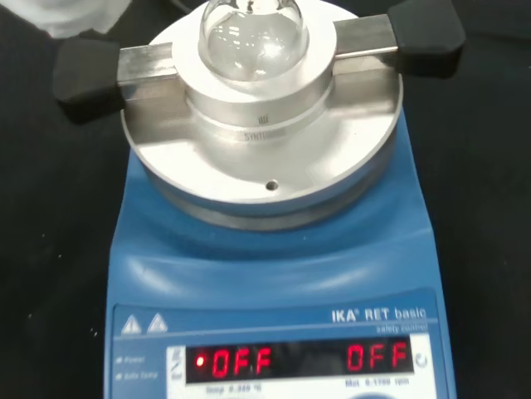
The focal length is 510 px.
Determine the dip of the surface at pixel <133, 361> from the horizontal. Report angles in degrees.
21 degrees

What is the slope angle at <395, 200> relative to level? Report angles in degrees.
4 degrees

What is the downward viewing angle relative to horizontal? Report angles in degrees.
57 degrees

